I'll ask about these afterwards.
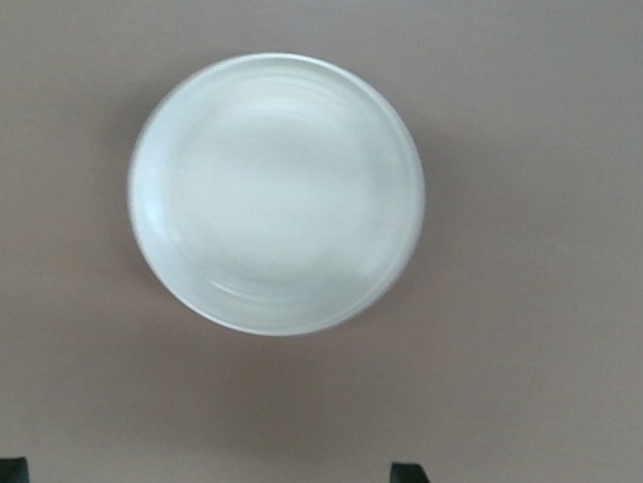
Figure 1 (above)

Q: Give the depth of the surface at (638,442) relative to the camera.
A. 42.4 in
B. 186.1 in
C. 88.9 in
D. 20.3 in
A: D
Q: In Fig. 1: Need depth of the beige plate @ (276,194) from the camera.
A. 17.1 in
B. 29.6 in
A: A
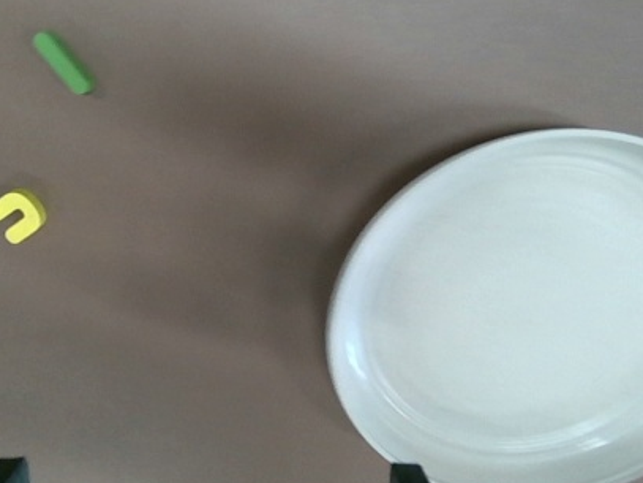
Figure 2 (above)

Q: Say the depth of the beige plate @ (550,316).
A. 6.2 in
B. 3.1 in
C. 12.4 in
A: C
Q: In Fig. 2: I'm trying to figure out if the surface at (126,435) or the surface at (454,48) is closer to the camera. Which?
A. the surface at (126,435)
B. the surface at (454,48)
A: B
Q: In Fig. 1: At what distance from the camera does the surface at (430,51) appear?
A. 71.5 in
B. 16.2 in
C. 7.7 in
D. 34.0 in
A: B
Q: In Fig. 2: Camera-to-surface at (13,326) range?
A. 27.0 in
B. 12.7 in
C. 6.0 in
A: B
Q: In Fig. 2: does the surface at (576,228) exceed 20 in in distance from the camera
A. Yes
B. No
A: B
